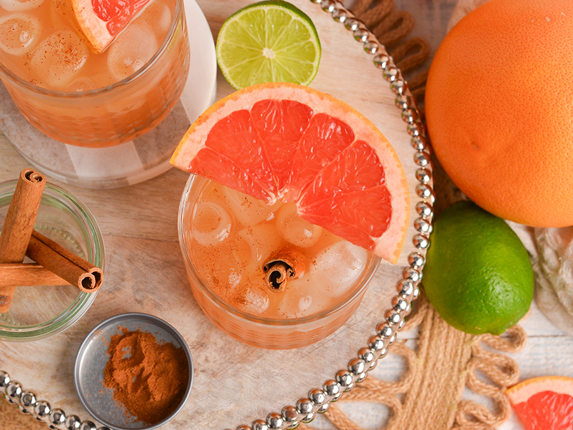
depth reading for the cut lime seen at (268, 46): 0.481m.
the grapefruit slice garnish seen at (305, 161) depth: 0.424m.
estimated width of the cocktail glass seen at (240, 270): 0.084m.
the green lime seen at (477, 270) measured width: 0.053m.
the cut lime seen at (268, 46) real width: 0.052m.
lens-to-green lime seen at (477, 270) distance: 0.469m.
